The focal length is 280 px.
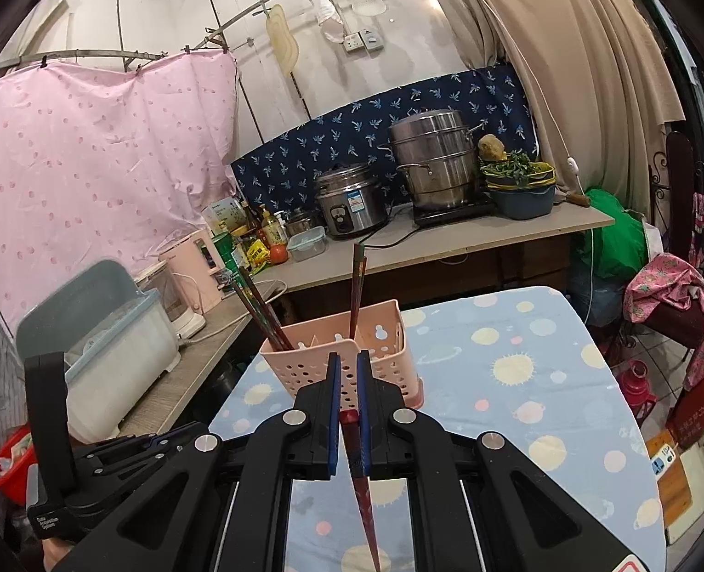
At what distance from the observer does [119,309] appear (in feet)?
1.98

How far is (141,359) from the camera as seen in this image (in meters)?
0.47

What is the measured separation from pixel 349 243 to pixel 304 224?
0.30 m

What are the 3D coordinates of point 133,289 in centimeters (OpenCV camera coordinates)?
(-56.9, 0.5, 58.4)

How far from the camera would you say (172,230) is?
3.057 feet

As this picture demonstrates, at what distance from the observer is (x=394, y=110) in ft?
3.44

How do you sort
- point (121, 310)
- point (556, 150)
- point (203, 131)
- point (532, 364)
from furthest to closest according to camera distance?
point (203, 131) > point (556, 150) > point (121, 310) > point (532, 364)

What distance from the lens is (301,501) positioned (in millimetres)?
280

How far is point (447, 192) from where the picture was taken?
85.2 centimetres

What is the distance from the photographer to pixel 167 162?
932 millimetres

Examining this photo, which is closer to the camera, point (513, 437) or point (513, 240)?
point (513, 437)

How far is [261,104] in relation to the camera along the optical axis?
1216 millimetres

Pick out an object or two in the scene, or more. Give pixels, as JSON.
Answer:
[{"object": "holder", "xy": [343, 355]}, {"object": "red chopstick", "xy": [364, 497]}]

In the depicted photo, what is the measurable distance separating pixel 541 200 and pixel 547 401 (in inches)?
25.09

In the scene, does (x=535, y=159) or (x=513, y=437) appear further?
(x=535, y=159)

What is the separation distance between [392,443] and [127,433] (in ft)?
2.02

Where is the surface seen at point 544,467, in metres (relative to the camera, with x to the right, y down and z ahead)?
(0.208, 0.195, 0.206)

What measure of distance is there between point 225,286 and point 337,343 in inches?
31.91
